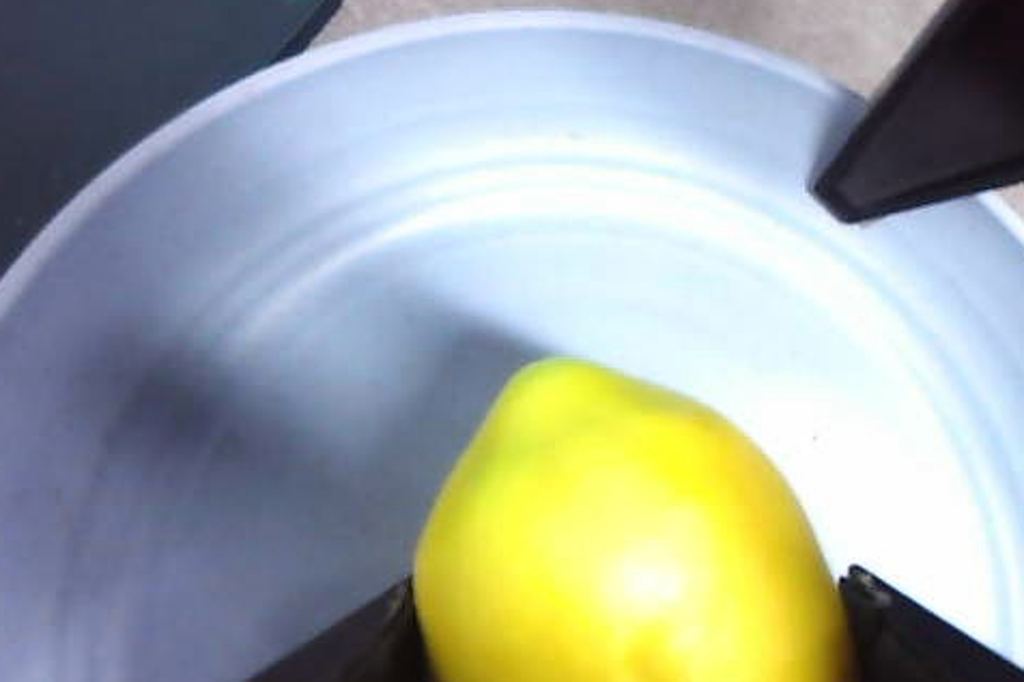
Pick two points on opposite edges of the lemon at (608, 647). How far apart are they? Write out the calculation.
Physical size ~ 4.9 cm
Opposite edges: (433, 674), (843, 613)
Apparent size = sqrt((843 - 433)**2 + (674 - 613)**2) = 415 px
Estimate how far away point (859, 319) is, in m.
0.222
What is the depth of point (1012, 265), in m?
0.202
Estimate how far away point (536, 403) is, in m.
0.123
